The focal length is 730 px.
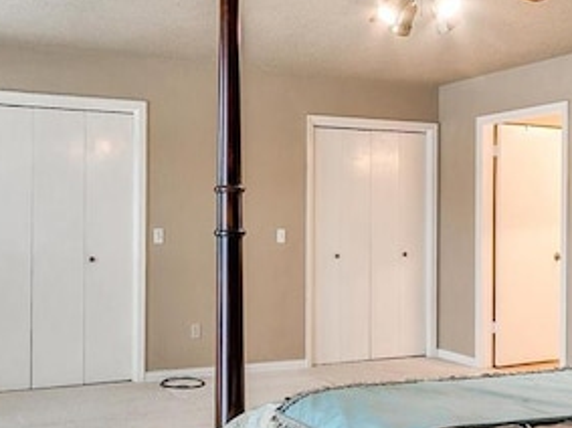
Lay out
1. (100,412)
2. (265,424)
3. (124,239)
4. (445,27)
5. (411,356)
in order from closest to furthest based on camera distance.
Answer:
(265,424), (445,27), (100,412), (124,239), (411,356)

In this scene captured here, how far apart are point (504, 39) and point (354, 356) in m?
2.74

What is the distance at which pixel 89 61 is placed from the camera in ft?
16.4

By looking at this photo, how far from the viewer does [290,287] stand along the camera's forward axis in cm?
572

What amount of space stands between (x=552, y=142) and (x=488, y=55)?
1359 millimetres

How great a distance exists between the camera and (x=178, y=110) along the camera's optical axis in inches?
209

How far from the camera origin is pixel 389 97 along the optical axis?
20.1 ft

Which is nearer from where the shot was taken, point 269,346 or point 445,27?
point 445,27

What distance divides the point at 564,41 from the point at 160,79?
270 cm

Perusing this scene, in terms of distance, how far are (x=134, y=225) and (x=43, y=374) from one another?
1.21 meters

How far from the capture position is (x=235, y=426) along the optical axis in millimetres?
1836

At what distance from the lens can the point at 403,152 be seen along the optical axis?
20.4 feet

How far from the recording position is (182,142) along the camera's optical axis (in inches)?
209

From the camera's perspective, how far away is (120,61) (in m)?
5.09

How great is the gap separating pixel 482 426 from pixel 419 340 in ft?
16.1

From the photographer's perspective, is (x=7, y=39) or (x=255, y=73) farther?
(x=255, y=73)

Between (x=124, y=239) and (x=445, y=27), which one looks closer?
(x=445, y=27)

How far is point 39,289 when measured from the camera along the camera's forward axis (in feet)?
16.0

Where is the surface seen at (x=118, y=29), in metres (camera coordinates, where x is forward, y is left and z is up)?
(4.36, 1.02, 1.12)

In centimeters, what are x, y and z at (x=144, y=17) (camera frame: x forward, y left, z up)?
(409, 81, 112)

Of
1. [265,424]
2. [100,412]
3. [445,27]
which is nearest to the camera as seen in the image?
[265,424]

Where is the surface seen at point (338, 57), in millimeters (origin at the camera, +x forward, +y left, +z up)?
(5135, -355, 1090)

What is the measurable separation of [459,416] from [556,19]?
3.27 m
